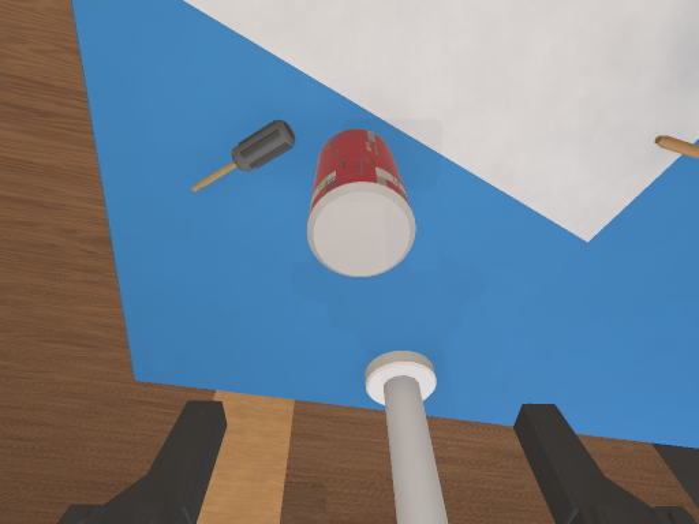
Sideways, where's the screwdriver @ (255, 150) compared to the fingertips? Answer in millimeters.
Left 79 millimeters.
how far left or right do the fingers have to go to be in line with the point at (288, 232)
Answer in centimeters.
Left 6 centimeters.
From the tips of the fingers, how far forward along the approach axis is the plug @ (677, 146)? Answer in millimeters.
235 millimeters.
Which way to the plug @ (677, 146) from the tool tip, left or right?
Right.
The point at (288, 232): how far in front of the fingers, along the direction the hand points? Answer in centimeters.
25 centimeters.
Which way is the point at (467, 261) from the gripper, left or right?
Right.
